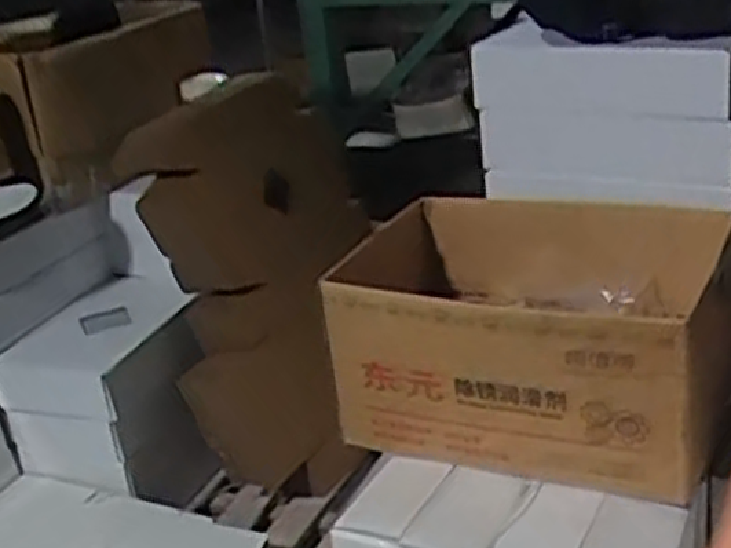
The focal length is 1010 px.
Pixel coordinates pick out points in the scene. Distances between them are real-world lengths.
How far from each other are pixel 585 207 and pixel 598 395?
0.32 meters

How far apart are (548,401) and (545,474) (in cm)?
9.8

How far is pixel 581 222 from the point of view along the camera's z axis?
1250 millimetres

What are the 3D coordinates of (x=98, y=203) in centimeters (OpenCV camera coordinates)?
(-47.8, -12.7, 182.0)

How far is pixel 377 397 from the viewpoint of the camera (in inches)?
44.80

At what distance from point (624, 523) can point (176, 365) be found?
83.8 centimetres

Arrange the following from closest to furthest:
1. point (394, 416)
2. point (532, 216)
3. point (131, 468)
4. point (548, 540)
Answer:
1. point (548, 540)
2. point (394, 416)
3. point (532, 216)
4. point (131, 468)

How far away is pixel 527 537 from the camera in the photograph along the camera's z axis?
3.318 feet

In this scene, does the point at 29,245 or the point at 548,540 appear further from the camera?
the point at 29,245

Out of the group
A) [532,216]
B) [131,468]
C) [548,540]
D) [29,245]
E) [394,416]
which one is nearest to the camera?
[548,540]

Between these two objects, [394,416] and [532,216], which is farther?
[532,216]

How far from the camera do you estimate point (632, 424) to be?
1.00 meters

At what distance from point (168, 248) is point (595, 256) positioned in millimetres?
713

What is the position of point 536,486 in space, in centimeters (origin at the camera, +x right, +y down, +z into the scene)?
(18.4, 22.9, 108.3)

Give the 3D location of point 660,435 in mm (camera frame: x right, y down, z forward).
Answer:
(289, 159, 984)

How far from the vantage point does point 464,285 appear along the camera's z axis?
130.1 cm

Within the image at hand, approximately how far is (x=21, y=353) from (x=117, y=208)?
29.7 centimetres

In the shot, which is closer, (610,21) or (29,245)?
(610,21)

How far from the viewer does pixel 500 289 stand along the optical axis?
4.255 ft

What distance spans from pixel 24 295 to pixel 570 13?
1020 mm

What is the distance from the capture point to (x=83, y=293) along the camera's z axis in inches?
73.00

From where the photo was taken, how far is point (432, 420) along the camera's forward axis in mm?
1114

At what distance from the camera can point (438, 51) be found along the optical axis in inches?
114.78
